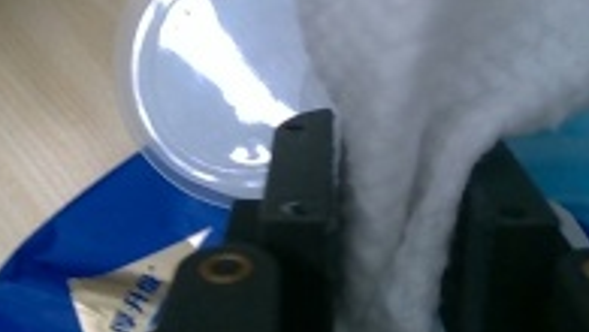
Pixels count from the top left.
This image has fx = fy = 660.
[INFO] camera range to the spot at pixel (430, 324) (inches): 3
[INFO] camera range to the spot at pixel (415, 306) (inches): 3
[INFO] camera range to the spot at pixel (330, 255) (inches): 3
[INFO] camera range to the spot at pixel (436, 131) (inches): 3
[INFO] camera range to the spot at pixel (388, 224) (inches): 3
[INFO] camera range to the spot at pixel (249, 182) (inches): 5
